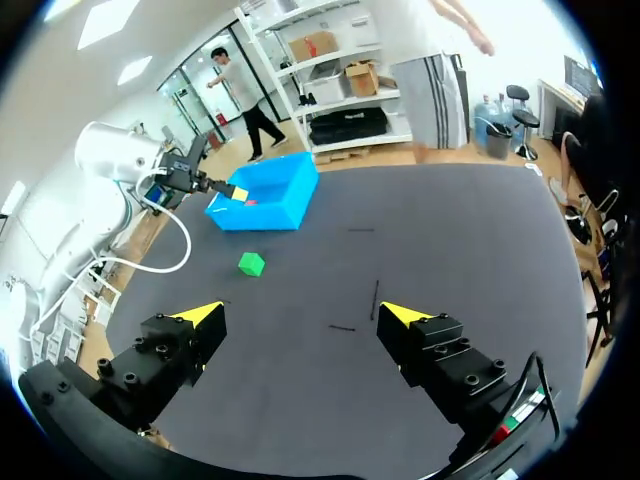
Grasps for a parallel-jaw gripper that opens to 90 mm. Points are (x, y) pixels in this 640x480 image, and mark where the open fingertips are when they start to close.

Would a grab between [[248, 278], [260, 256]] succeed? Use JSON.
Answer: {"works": true}

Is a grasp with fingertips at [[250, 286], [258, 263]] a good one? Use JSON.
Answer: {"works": false, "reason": "finger_hits_object"}

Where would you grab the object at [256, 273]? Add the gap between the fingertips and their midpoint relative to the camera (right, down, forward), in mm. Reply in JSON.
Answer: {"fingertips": [[244, 283], [258, 251]], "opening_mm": 71, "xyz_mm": [-105, 62, 375]}

